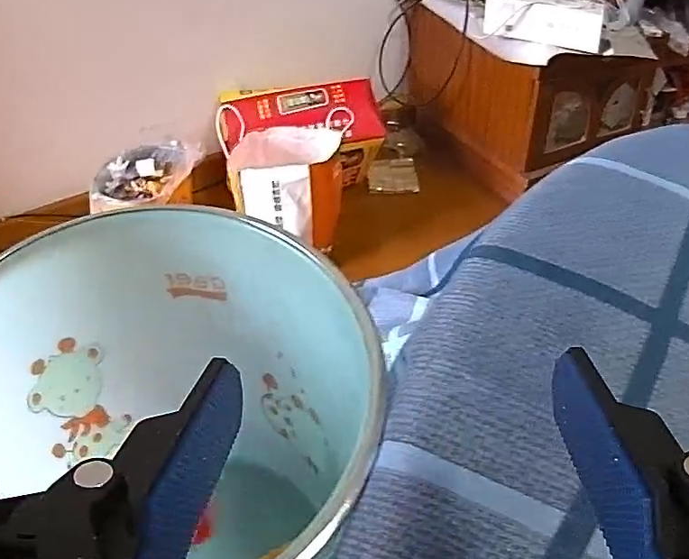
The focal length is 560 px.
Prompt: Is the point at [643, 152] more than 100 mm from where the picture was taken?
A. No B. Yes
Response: B

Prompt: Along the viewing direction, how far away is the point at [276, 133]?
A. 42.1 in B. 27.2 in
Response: A

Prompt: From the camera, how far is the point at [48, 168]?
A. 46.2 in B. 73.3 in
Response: A

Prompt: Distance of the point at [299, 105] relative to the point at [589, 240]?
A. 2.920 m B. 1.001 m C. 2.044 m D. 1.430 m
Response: B

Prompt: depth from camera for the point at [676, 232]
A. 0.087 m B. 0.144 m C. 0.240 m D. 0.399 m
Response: C

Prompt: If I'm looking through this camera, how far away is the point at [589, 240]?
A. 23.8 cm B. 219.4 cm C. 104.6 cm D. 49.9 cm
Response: A

